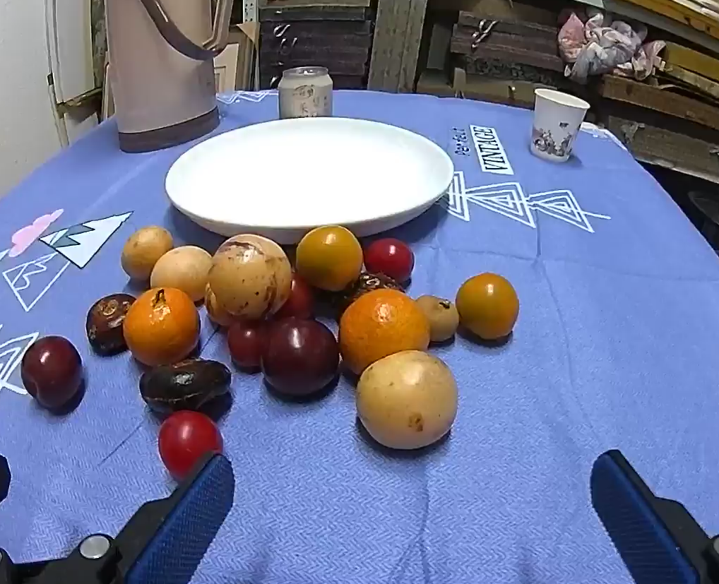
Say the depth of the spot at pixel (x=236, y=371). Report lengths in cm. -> 23.3
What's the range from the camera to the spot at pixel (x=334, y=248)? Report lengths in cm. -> 24.0
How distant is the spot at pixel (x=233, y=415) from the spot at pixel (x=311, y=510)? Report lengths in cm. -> 6.6
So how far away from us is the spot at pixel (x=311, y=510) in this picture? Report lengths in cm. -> 16.9
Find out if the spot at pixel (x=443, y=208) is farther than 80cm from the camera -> No
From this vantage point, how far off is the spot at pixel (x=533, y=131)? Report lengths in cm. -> 50.2
